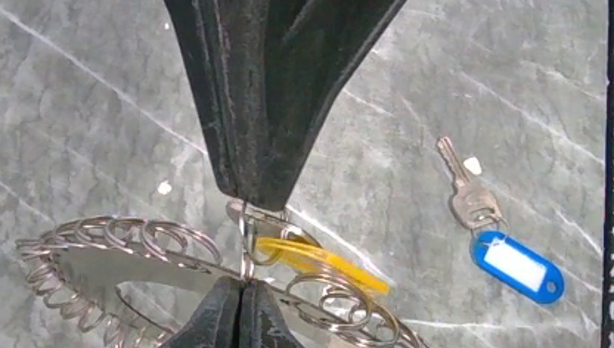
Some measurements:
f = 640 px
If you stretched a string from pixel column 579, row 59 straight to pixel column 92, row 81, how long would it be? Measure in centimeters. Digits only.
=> 27.6
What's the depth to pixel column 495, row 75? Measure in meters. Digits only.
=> 0.370
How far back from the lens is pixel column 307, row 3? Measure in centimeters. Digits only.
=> 11.9
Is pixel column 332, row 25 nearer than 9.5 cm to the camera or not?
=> no
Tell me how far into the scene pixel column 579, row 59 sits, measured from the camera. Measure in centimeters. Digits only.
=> 38.4
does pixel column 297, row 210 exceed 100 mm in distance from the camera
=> yes
